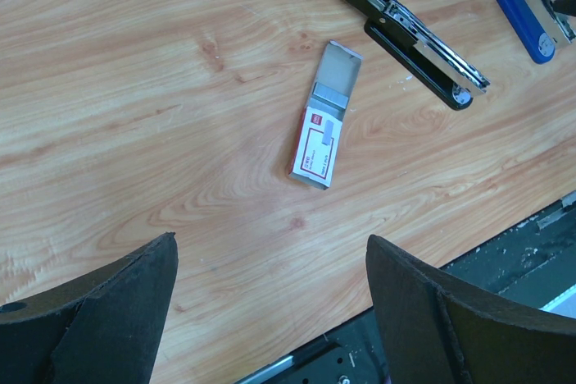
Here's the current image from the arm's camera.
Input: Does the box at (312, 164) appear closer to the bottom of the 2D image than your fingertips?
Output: no
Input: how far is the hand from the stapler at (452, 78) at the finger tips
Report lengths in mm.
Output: 327 mm
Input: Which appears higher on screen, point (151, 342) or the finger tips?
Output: the finger tips
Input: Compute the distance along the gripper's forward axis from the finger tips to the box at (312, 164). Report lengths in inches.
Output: 5.6 in
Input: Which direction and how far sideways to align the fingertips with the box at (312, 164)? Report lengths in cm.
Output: right 3.5 cm
